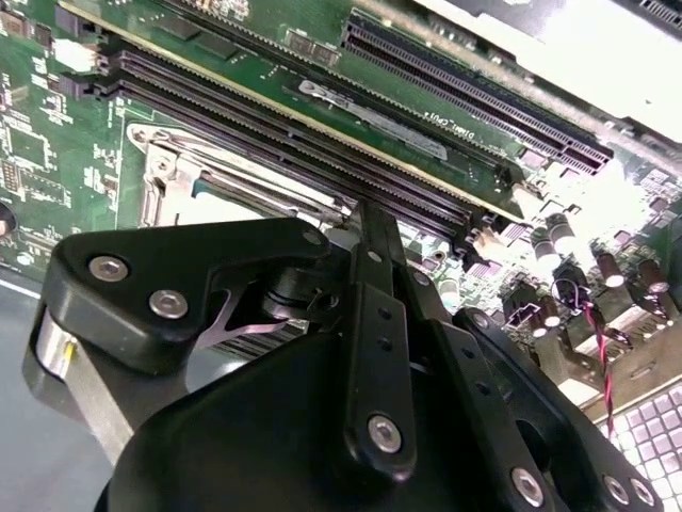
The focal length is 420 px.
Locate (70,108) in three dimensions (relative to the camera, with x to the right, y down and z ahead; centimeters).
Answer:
(-10.2, -5.5, 15.9)

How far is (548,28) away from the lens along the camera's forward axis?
0.058 metres

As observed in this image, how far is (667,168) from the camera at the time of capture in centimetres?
13.8

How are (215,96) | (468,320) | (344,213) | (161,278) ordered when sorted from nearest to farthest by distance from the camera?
1. (161,278)
2. (468,320)
3. (215,96)
4. (344,213)

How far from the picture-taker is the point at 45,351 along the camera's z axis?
7.7 centimetres

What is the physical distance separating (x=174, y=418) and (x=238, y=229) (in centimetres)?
5.1

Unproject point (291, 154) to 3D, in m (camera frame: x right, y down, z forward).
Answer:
(-0.017, -0.036, 0.153)

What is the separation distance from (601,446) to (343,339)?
61mm

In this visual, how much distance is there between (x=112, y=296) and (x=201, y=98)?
96mm

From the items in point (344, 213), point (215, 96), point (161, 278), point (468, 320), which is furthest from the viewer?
point (344, 213)

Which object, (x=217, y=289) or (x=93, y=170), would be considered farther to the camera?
(x=93, y=170)

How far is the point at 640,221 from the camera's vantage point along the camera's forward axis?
5.97 inches

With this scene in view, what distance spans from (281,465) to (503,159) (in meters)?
0.123

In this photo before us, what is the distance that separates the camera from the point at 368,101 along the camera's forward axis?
0.135 metres

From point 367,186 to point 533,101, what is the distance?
0.201 feet

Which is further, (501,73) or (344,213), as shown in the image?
(344,213)

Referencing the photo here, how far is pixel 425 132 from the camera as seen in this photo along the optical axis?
13.4 cm

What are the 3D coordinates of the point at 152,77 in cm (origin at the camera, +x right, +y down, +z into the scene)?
(-6.3, -6.0, 14.2)

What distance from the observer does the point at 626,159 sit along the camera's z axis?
138 mm

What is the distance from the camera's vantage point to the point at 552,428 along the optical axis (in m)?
0.096

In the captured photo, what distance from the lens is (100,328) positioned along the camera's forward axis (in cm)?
6.9

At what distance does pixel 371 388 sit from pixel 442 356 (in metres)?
0.027
